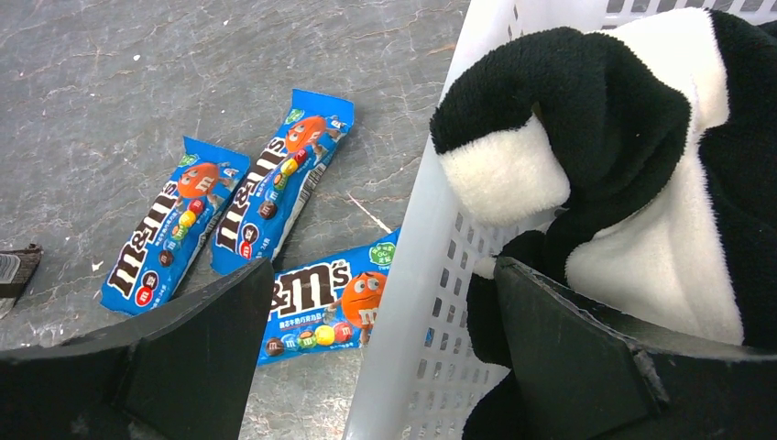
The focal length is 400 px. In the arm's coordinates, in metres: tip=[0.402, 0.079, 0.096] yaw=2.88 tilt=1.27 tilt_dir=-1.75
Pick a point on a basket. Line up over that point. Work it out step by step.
Basket: pixel (424, 379)
Spot straight below the gripper: (422, 302)
Offset right in the picture ≈ 0.015 m
Offset up in the picture ≈ -0.041 m
Picture right, in the arm's axes = (cos(yaw), sin(yaw)) = (cos(2.88), sin(2.88)) = (-0.966, 0.259)
Picture up, in the arm's axes = (-sin(yaw), cos(yaw)) = (-0.259, -0.966)
Move = offset right × picture right + offset up × picture up = 0.015 × (-0.966, 0.259) + (-0.041) × (-0.259, -0.966) = (-0.004, 0.043) m
New position = tip + move = (0.402, 0.079) + (-0.004, 0.043) = (0.398, 0.122) m
Distance to move = √((-0.004)² + 0.043²) = 0.043 m
Lined up to begin with (within 0.02 m)? 0.043 ≥ 0.02, so no
